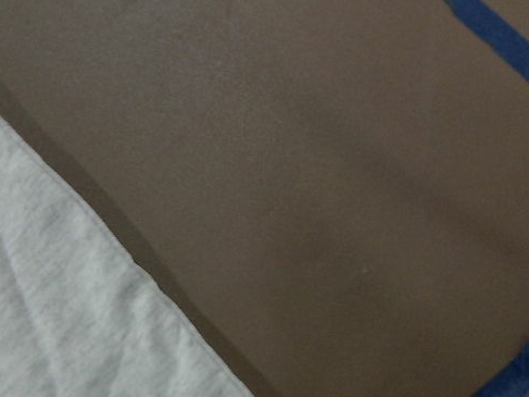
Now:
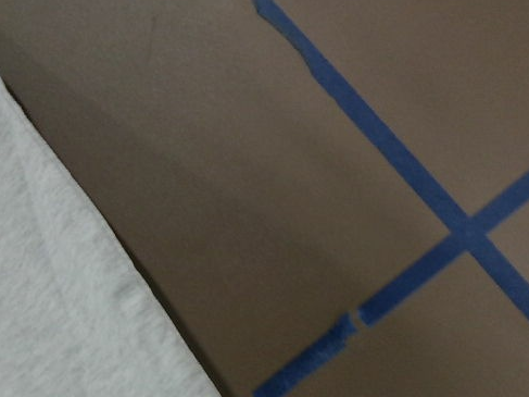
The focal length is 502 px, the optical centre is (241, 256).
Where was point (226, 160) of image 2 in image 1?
[343, 136]
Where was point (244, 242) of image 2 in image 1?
[376, 244]
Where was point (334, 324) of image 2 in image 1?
[516, 355]
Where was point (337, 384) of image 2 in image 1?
out of view
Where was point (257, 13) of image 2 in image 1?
out of view
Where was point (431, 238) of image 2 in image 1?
out of view
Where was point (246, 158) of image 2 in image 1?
[370, 132]
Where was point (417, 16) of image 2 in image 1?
out of view
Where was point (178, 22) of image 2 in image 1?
out of view
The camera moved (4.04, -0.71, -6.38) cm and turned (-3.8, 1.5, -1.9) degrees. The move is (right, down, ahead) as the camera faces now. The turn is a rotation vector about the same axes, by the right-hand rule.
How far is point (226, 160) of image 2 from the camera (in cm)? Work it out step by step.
Match in image 1: (343, 136)
Lens distortion: small
Without the rotation = (343, 136) rotated by (3.8, -1.5, 1.9) degrees = (336, 104)
Shift in x = 336 − 226 = 110 px
Pixels from centre = 336 − 241 = 95 px
Depth = (focal length × move right − pixels from centre × move ahead) ÷ shift = (502 × 4.04 − 95 × (-6.38)) ÷ 110 = (2028.08 − (-606.1)) ÷ 110 = 2634.18 ÷ 110 = 23.9 cm
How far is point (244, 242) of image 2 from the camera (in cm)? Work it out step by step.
Match in image 1: (376, 244)
Lens distortion: small
Without the rotation = (376, 244) rotated by (3.8, -1.5, 1.9) degrees = (363, 215)
Shift in x = 363 − 244 = 119 px
Pixels from centre = 363 − 241 = 122 px
Depth = (focal length × move right − pixels from centre × move ahead) ÷ shift = (502 × 4.04 − 122 × (-6.38)) ÷ 119 = (2028.08 − (-778.36)) ÷ 119 = 2806.44 ÷ 119 = 23.6 cm
